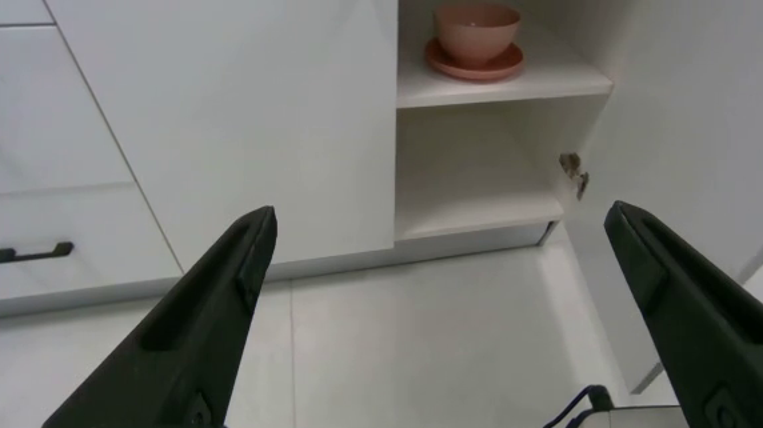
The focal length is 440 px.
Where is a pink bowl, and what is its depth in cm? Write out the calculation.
Location: (482, 34)
Opposite edges: (436, 36), (514, 36)
Apparent size = 514 − 436 = 78 px
Physical size ≈ 11.6 cm
Depth = focal length × physical size ÷ apparent size = 440 × 11.6 ÷ 78 = 65.4 cm
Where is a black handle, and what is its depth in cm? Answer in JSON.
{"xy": [66, 246], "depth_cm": 62.3}
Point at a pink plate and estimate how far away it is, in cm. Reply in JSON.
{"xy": [508, 62], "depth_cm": 67.0}
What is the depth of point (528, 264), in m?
0.89
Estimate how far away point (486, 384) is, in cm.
71.6
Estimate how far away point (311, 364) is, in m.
0.72
